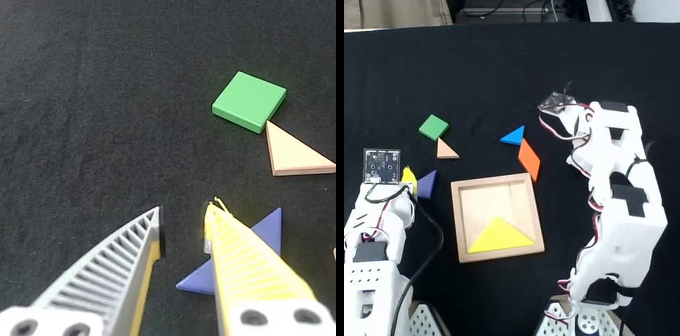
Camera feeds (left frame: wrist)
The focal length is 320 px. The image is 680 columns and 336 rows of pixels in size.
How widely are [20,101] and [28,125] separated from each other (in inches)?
0.98

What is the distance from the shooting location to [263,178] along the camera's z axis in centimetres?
18.1

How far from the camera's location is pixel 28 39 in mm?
272

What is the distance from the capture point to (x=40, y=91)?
240mm

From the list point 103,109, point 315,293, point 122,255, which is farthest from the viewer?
point 103,109

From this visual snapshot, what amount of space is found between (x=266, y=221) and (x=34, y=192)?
0.448 ft

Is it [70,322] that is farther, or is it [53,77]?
[53,77]

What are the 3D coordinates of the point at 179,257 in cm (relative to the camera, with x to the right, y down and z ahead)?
(0.6, 4.6, 16.6)

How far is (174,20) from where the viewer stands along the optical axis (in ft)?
0.85

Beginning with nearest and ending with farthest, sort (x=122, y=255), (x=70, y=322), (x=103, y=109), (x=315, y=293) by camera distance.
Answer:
(x=70, y=322) → (x=122, y=255) → (x=315, y=293) → (x=103, y=109)

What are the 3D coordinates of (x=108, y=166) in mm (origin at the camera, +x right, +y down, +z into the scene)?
(-37, -1, 200)

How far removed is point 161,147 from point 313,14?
160 mm

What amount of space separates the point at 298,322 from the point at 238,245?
3.6 cm

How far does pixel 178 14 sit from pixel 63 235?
0.20 m

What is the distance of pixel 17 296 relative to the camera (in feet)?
0.55

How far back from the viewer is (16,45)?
10.64 inches

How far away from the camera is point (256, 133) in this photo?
196 millimetres

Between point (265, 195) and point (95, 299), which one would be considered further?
point (265, 195)

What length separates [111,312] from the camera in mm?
76

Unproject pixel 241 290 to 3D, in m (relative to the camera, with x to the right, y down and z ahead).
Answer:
(0.021, 0.034, 0.088)

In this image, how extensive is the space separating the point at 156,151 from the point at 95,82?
3.12 inches

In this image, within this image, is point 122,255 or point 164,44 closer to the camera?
point 122,255

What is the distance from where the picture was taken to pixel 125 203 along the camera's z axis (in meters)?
0.18
